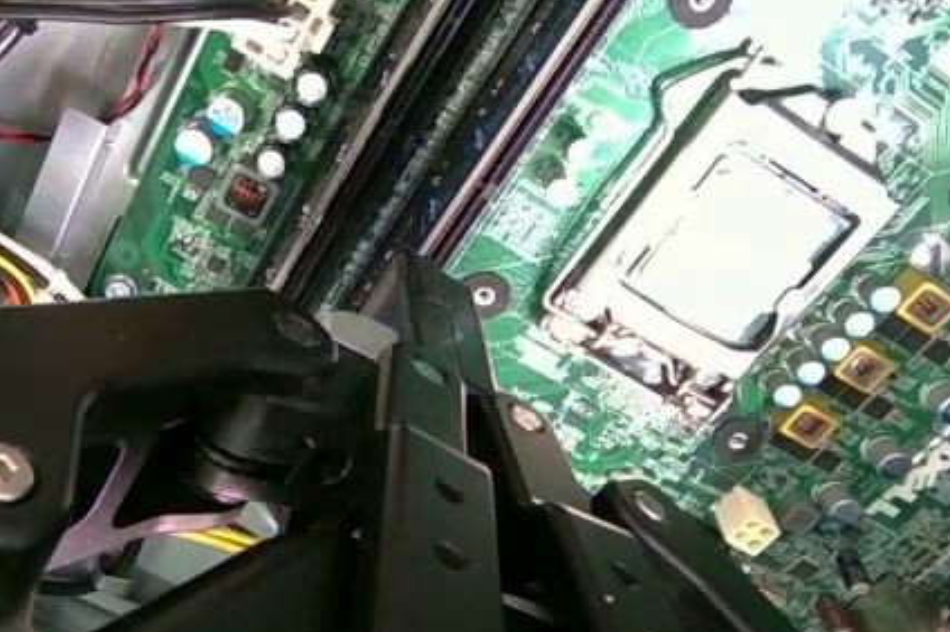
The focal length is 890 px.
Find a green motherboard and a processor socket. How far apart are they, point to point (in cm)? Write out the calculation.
Green motherboard: pixel (767, 270), depth ≈ 19.2 cm
Processor socket: pixel (742, 209), depth ≈ 18.6 cm
Difference across the image ≈ 1.4 cm
Depth difference = 19.2 - 18.6 = 0.6 cm
Total distance = √(difference across the image² + depth difference²) = √(1.4² + 0.6²) = 1.5 cm
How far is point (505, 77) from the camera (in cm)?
17.5
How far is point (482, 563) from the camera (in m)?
0.08
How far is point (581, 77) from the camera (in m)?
0.18
